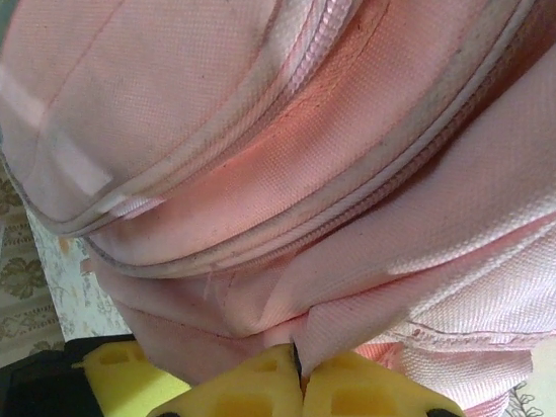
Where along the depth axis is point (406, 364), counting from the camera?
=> The distance from the camera to point (406, 364) is 104 mm.
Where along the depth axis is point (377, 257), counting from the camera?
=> The distance from the camera to point (377, 257) is 84 mm.
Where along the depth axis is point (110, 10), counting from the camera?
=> The distance from the camera to point (110, 10) is 100 mm.
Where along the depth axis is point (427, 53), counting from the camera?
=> The distance from the camera to point (427, 53) is 80 mm.
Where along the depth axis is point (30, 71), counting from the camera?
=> The distance from the camera to point (30, 71) is 117 mm.
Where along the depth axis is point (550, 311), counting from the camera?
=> The distance from the camera to point (550, 311) is 91 mm.
